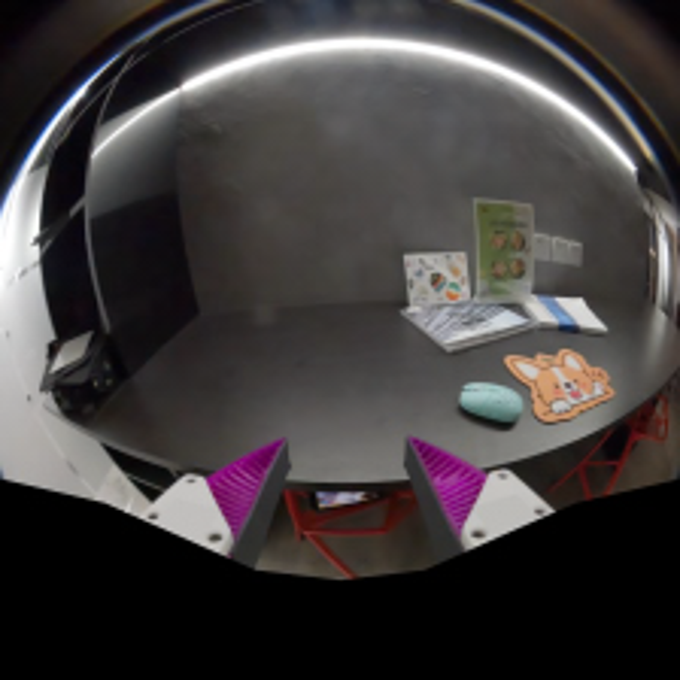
The range from the camera to the upright green card located at 505,244 is 24.8 inches.
From the viewpoint of this photo, the pale teal mouse located at 490,399 is 12.9 inches away.
Looking through the camera, the small picture card located at 435,277 is about 28.6 inches away.
Checking point 544,405 against the dark table located at 305,380, the farther from the camera turns out to be the dark table located at 305,380.
Point 192,162 appears at a camera distance of 24.7 inches.
